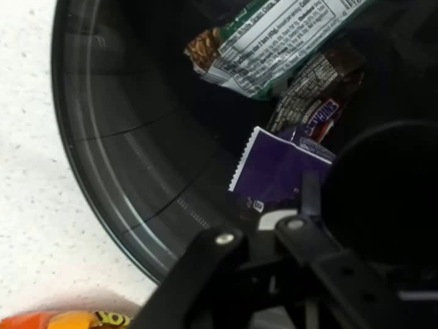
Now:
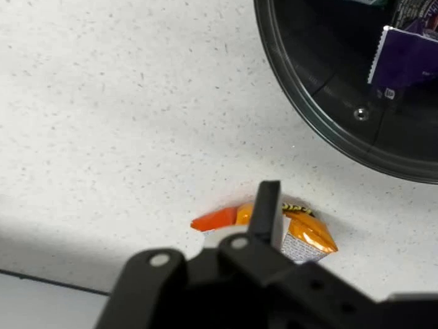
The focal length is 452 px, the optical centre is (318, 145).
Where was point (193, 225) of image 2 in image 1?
[0, 326]
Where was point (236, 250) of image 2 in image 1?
on the gripper
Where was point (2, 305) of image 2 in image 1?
out of view
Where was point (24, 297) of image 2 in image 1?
out of view
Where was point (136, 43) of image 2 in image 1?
out of view
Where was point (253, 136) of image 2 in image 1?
[96, 226]
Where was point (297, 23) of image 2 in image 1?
[156, 104]
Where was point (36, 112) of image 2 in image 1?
out of view
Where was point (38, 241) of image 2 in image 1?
out of view
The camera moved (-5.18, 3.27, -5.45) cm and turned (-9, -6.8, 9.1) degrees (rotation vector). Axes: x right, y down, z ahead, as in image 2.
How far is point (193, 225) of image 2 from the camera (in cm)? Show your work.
Match in image 1: (0, 326)
Lens distortion: small
Without the rotation = (0, 326) rotated by (9, 6.8, -9.1) degrees = (111, 277)
Parallax in x = 111 − 193 = -82 px
Pixels from centre = 111 − 318 = -207 px
Depth = (focal length × move right − pixels from centre × move ahead) ÷ parallax = (452 × (-5.18) − (-207) × (-5.45)) ÷ (-82) = (-2341.36 − 1128.15) ÷ (-82) = -3469.51 ÷ (-82) = 42.3 cm
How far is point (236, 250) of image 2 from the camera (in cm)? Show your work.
Match in image 1: it moves with the camera, so can't triangulate
Depth by eye ≈ 11.0 cm
